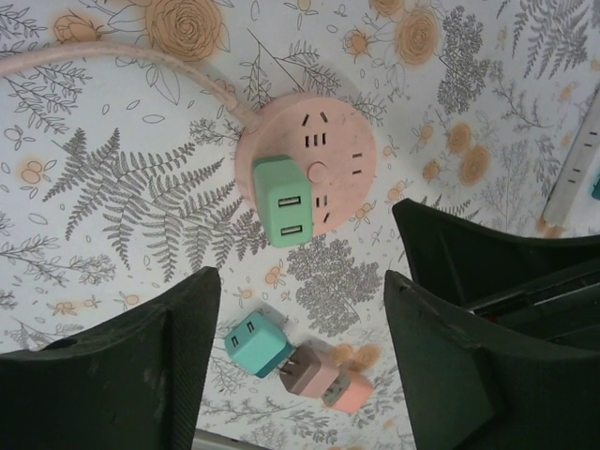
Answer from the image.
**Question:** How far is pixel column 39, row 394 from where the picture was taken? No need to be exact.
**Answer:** The camera is 0.05 metres from pixel column 39, row 394.

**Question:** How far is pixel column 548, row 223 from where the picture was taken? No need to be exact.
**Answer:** The camera is 0.46 metres from pixel column 548, row 223.

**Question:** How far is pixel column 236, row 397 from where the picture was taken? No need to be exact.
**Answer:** The camera is 0.36 metres from pixel column 236, row 397.

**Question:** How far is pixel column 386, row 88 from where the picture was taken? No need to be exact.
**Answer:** The camera is 0.29 metres from pixel column 386, row 88.

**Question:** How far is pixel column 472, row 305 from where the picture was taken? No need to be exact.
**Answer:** The camera is 0.19 metres from pixel column 472, row 305.

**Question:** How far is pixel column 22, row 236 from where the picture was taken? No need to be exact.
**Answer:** The camera is 0.22 metres from pixel column 22, row 236.

